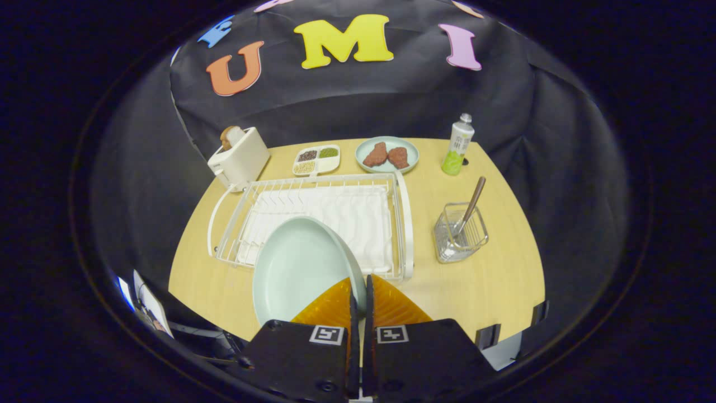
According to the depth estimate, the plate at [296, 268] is 19 cm from the camera.
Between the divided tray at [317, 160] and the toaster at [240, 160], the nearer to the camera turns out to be the toaster.
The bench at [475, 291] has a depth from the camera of 27 cm.
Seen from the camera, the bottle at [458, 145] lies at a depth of 40 cm.
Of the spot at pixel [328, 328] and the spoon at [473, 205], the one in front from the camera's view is the spot at pixel [328, 328].
